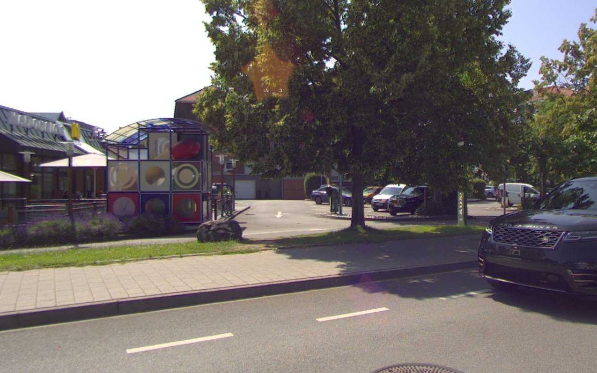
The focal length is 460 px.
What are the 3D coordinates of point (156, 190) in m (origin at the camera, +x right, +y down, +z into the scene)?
(-5.52, 0.13, 18.63)

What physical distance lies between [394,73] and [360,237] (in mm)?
3733

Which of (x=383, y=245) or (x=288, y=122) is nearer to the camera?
(x=383, y=245)

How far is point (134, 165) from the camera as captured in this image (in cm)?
1848

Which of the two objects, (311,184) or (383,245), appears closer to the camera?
(383,245)

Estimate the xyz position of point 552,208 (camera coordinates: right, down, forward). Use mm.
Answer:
(3315, 277, 5774)

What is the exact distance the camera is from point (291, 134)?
12879mm

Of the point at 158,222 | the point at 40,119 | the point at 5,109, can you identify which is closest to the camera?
the point at 158,222

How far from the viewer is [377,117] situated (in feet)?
43.8

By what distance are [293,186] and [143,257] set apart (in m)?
43.1

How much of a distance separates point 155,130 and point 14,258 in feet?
40.6

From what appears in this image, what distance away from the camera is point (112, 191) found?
18.6 metres

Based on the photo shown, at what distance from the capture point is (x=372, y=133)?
525 inches

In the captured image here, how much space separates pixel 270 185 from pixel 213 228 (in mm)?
41840

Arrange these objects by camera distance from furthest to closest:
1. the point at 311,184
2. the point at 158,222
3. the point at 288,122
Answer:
the point at 311,184, the point at 158,222, the point at 288,122

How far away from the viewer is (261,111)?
12.0 meters

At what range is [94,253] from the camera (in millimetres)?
8486

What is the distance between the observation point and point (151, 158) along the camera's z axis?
1862cm

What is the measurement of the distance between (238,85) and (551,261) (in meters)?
8.88

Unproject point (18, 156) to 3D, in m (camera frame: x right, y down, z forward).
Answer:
(-14.56, -1.54, 25.32)

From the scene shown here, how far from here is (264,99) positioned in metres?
12.5

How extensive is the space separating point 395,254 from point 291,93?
4.66 meters

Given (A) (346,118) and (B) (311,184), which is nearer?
(A) (346,118)
